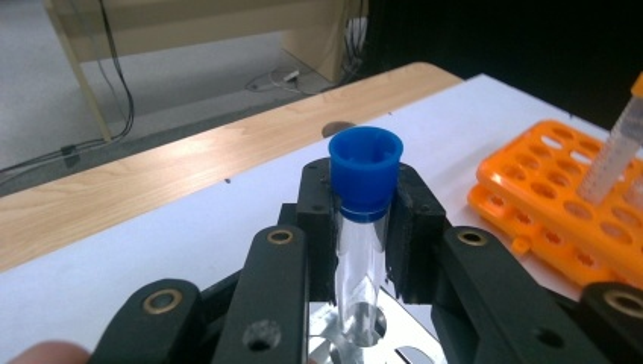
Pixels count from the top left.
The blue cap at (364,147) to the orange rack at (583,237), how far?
189 mm
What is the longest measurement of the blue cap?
26 mm
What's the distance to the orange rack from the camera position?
201 mm
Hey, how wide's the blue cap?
17 mm
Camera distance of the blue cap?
94 mm
